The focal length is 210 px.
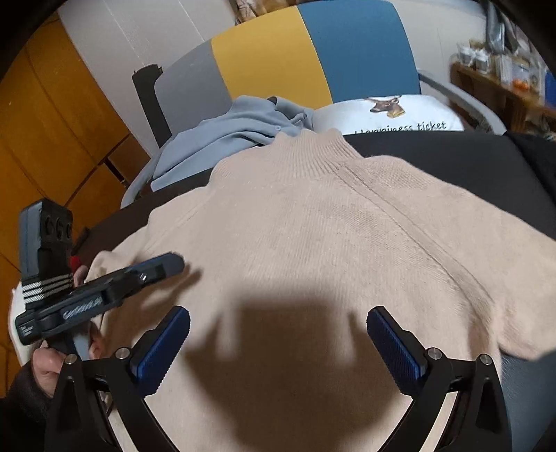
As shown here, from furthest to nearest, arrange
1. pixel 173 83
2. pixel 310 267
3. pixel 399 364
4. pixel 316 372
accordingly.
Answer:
1. pixel 173 83
2. pixel 310 267
3. pixel 316 372
4. pixel 399 364

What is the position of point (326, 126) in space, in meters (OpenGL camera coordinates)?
(0.149, 0.346, -0.557)

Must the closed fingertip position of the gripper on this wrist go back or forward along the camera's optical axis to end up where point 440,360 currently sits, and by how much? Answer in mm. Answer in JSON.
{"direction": "back", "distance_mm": 74}

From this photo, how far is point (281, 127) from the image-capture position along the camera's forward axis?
2.093ft

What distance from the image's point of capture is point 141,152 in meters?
1.192

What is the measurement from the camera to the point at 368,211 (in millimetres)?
203

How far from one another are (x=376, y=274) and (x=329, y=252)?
0.157 feet

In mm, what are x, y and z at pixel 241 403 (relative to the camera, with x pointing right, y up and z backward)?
(-29, -131, -137)

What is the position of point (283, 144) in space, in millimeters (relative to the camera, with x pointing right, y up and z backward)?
(11, 173, -346)

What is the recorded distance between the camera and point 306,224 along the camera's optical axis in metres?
0.222

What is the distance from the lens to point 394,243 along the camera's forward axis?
174 mm

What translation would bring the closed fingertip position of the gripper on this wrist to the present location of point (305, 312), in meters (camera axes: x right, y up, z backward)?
(0.022, -0.020, -0.039)

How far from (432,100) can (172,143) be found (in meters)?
1.006

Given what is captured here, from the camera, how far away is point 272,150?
0.342 metres

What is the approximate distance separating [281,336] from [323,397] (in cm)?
6.1

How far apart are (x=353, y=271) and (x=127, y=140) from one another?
1.586m

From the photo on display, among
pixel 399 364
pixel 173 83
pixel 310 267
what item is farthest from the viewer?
pixel 173 83

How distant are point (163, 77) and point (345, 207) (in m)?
1.082

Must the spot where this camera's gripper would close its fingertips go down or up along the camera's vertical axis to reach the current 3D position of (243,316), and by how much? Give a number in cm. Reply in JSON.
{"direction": "down", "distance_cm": 3.0}

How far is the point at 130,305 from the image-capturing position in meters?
0.250

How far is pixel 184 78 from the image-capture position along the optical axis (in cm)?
67.6

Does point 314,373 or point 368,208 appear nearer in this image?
point 314,373

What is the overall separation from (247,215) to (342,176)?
0.127 metres

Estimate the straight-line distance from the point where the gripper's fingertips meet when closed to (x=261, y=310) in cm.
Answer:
6.0

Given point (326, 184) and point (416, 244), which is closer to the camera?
point (416, 244)

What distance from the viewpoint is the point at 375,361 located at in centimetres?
12.4

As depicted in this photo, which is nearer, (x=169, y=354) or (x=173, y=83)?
(x=169, y=354)
